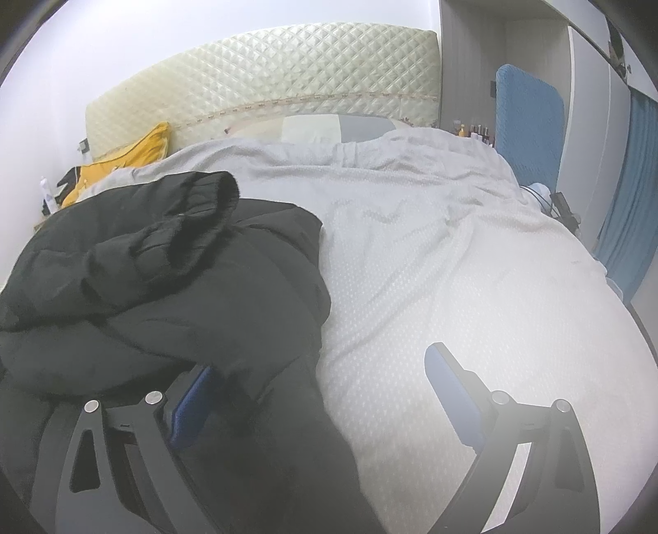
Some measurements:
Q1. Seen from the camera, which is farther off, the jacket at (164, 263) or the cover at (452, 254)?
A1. The cover.

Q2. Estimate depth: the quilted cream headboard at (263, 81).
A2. About 30.0 in.

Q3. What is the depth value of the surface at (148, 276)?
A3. About 4.6 in.

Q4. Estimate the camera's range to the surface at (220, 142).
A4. About 20.6 in.

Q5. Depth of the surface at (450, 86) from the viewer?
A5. About 30.8 in.

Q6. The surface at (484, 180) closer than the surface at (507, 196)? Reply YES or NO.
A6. NO.

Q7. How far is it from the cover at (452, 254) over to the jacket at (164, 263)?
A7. About 11.3 in.

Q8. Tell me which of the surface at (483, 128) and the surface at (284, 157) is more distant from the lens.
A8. The surface at (483, 128).

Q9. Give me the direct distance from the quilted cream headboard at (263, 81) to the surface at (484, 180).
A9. About 34.4 in.

